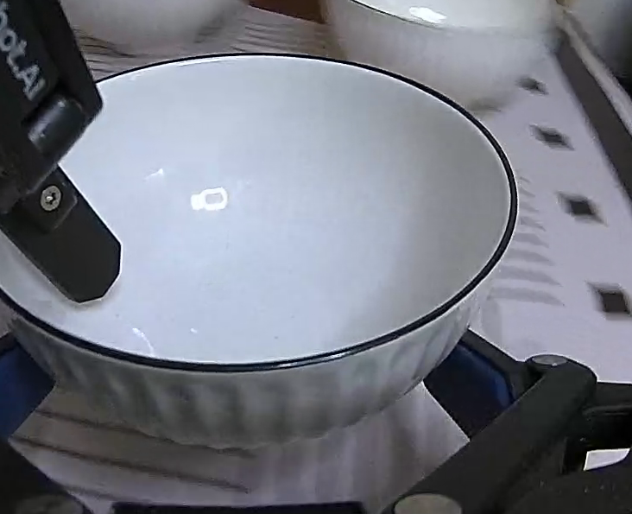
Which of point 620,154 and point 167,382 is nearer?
point 167,382

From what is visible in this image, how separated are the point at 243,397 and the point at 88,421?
10.3cm

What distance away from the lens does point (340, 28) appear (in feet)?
0.95

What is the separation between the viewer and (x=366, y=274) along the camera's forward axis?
5.74 inches

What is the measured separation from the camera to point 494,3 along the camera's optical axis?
32.1cm

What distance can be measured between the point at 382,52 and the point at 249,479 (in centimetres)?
19.0

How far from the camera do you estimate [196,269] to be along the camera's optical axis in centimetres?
15.1

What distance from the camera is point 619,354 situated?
19.8 centimetres

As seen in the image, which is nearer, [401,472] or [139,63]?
[401,472]

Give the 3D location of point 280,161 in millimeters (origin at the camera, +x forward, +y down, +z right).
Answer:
(163, -24, -9)

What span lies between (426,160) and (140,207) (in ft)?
0.23

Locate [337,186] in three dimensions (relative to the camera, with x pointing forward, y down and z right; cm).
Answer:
(15.8, -1.7, 0.5)

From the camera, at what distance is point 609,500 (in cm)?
6.0

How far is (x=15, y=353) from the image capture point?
0.10m

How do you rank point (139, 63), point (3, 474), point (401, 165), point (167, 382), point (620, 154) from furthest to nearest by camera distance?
point (139, 63) > point (620, 154) > point (401, 165) > point (167, 382) > point (3, 474)

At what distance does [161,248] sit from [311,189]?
4.0 centimetres

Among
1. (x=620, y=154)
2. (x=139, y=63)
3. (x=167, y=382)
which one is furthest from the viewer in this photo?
(x=139, y=63)

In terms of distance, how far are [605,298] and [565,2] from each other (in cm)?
32.4

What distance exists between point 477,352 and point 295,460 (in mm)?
81

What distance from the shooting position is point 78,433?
0.17m

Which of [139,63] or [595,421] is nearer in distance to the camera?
[595,421]

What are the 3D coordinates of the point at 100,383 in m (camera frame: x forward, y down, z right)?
(0.090, 0.019, -0.031)

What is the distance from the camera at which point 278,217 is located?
0.524ft
